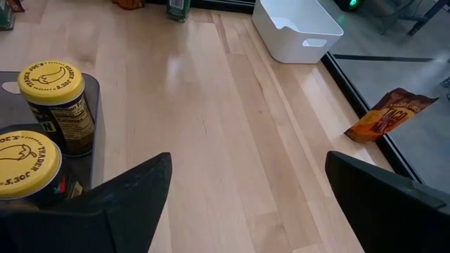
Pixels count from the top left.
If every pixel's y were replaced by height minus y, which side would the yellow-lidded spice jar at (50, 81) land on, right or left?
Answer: left
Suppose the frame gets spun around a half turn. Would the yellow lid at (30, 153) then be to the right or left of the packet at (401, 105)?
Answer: right
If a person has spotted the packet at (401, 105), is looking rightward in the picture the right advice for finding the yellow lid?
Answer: no
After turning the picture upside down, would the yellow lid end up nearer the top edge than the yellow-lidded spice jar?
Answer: yes
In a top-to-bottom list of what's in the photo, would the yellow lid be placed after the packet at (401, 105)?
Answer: yes
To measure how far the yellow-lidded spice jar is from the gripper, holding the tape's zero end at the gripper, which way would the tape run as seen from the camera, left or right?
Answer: left
